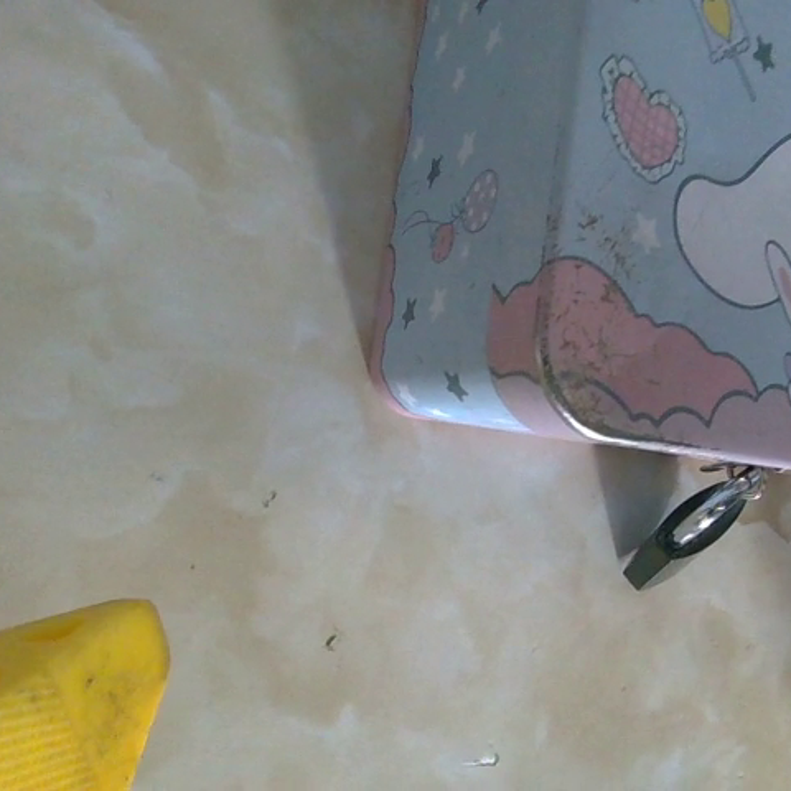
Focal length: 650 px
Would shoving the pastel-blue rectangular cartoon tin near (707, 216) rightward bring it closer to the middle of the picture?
No.
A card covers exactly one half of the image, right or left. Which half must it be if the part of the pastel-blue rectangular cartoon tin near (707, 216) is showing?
Left.
